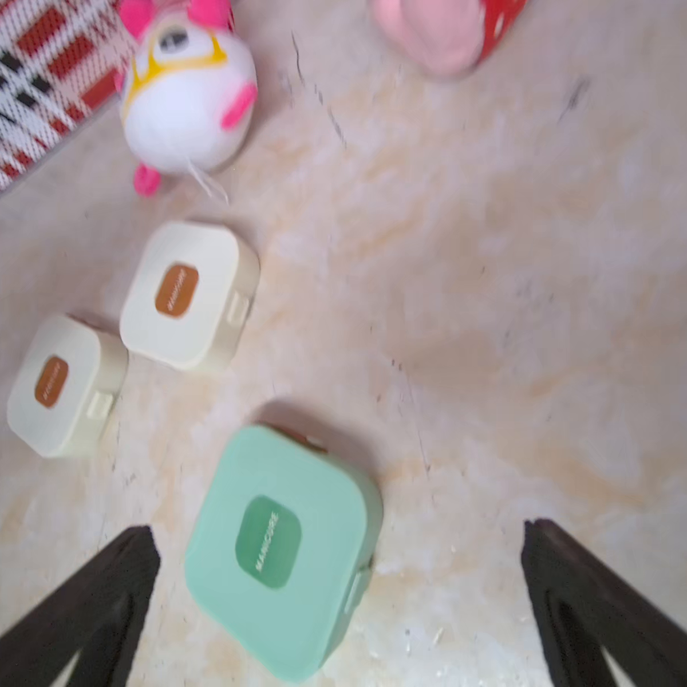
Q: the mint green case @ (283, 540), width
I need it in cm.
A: Close to 11.2 cm.
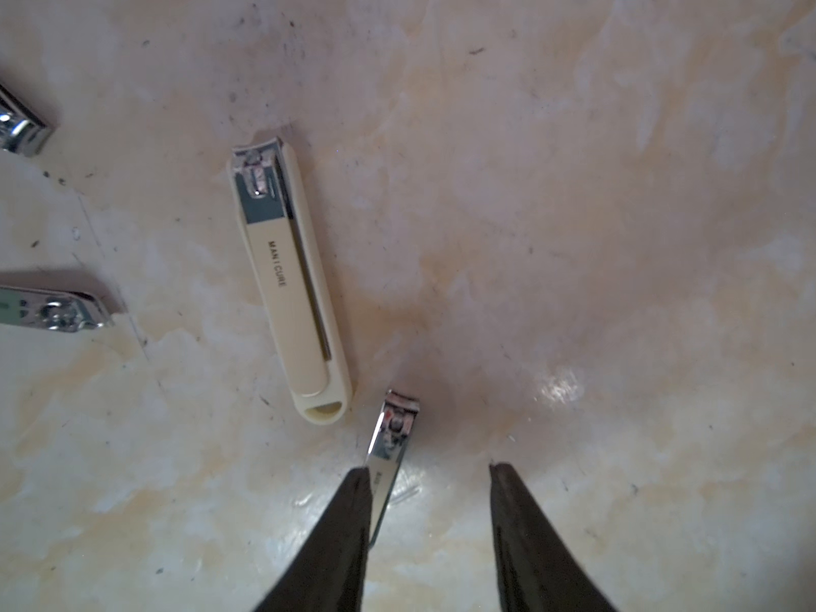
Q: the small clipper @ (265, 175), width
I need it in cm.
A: Close to 2.2 cm.
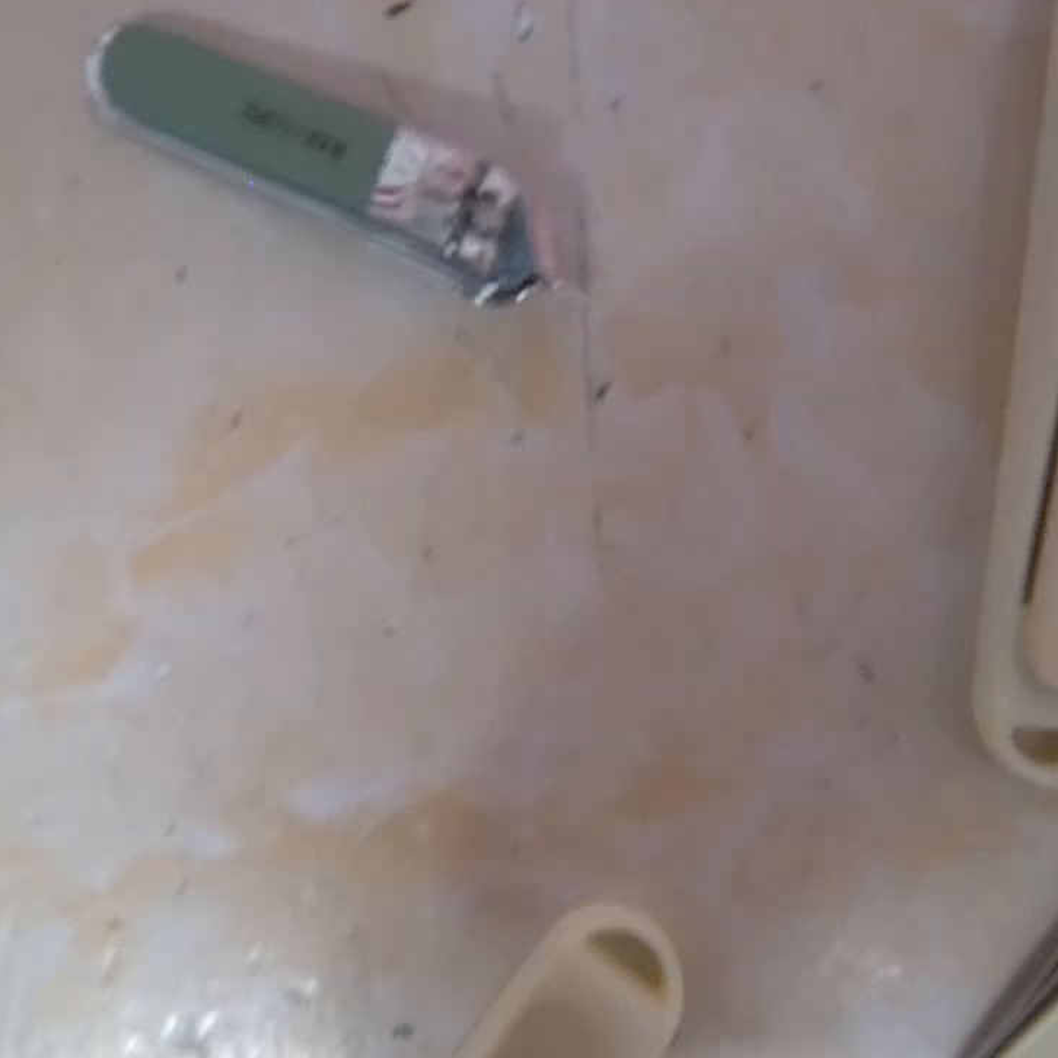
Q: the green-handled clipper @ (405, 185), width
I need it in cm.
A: Close to 1.2 cm.
